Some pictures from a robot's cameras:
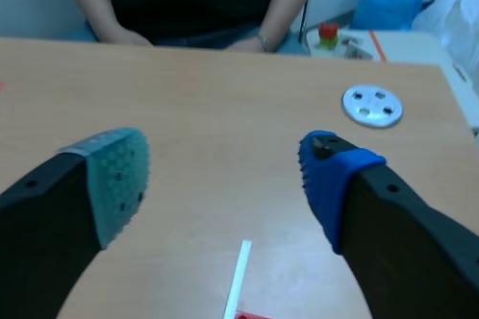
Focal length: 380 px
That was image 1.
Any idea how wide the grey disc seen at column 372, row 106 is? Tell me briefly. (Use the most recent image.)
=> About 74 mm, judging by the image.
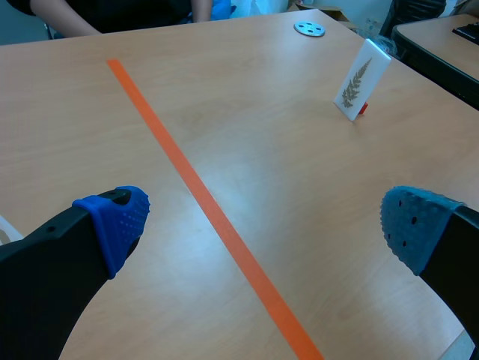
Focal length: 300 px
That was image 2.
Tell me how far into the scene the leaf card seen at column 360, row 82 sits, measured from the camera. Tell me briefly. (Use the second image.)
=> Around 439 mm.
